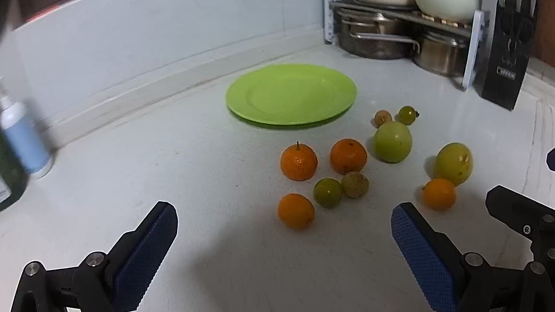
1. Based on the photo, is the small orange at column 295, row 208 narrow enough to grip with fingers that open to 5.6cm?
Yes.
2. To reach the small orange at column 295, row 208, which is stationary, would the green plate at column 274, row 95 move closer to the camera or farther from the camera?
Closer.
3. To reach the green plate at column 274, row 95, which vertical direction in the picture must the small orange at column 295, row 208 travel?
Up.
